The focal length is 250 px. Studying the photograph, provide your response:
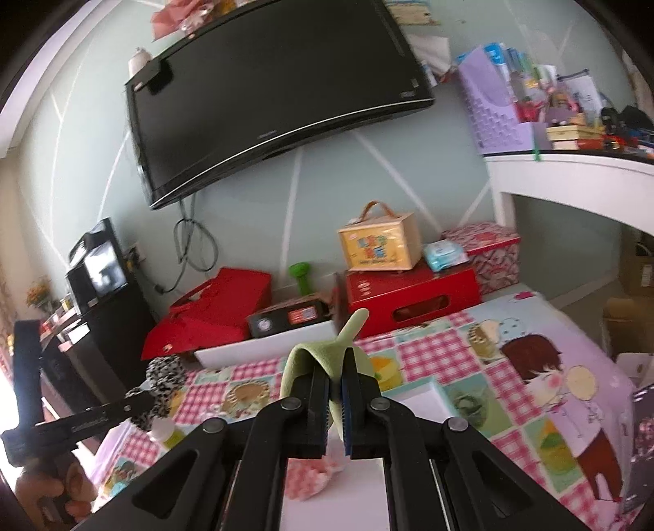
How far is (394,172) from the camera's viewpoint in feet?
2.32

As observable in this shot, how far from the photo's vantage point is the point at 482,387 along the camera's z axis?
303mm

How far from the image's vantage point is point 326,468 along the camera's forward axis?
247 mm

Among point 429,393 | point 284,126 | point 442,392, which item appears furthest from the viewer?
point 284,126

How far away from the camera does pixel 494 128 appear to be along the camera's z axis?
1.596 feet

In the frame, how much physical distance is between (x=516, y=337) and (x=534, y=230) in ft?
2.21

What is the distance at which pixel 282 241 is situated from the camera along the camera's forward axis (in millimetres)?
814

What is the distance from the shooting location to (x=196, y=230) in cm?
80.4

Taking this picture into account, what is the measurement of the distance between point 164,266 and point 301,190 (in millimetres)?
636

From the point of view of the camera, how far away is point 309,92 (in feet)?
1.63

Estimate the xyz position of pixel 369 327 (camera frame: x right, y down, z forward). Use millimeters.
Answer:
(90, 93, 586)

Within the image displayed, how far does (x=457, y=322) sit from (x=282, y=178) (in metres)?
0.65

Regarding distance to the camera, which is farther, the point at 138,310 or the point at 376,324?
the point at 138,310

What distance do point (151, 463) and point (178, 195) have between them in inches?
27.56

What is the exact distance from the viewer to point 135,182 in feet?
2.40

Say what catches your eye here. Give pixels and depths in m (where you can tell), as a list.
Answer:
- black flat television (270,90): 0.493 m
- white tray (368,498): 0.213 m
- light green soft cloth (327,351)

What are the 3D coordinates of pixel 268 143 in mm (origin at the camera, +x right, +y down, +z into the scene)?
(-161, -370, 550)
